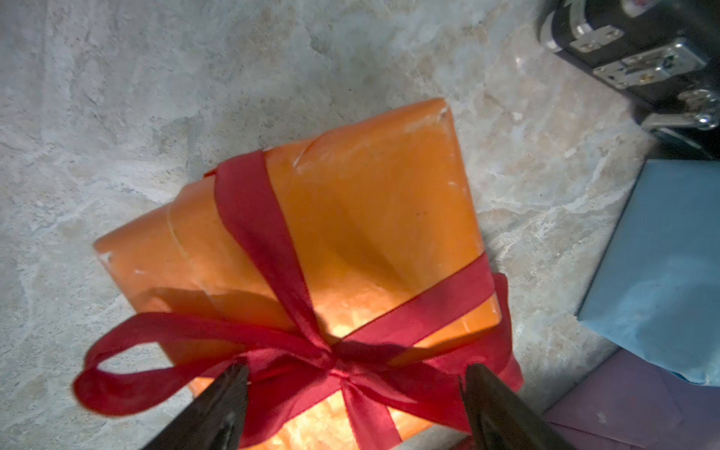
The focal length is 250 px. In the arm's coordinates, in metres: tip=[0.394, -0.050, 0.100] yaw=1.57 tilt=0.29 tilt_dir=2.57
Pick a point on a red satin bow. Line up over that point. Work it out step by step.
Red satin bow: pixel (312, 352)
Where the gripper would land: (352, 358)
Gap right in the picture: about -0.015 m
Gap up in the picture: about 0.007 m
Picture right, in the arm's axes = (cos(yaw), sin(yaw)) = (cos(1.57), sin(1.57)) = (0.001, 1.000)
Picture up, in the arm's axes = (-sin(yaw), cos(yaw)) = (-1.000, 0.001)
Move = gap right * picture right + gap up * picture up = -0.015 * (0.001, 1.000) + 0.007 * (-1.000, 0.001) = (-0.007, -0.015) m
Target = tip + move = (0.394, -0.050) + (-0.007, -0.015) = (0.387, -0.065) m
Length of the move = sqrt((-0.007)^2 + (-0.015)^2) = 0.017 m
Already lined up (within 0.02 m)? 0.017 < 0.02, so yes
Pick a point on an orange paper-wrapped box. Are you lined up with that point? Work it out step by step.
Orange paper-wrapped box: pixel (373, 217)
Where the gripper would land: (352, 358)
Gap right in the picture: about 0.010 m
Gap up in the picture: about 0.053 m
Picture right, in the arm's axes = (cos(yaw), sin(yaw)) = (cos(1.57), sin(1.57)) = (0.001, 1.000)
Picture up, in the arm's axes = (-sin(yaw), cos(yaw)) = (-1.000, 0.001)
Move = gap right * picture right + gap up * picture up = 0.010 * (0.001, 1.000) + 0.053 * (-1.000, 0.001) = (-0.053, 0.010) m
Target = tip + move = (0.394, -0.050) + (-0.053, 0.010) = (0.341, -0.040) m
Length of the move = sqrt((-0.053)^2 + 0.010^2) = 0.054 m
Lined up (within 0.02 m)? 0.054 >= 0.02, so no
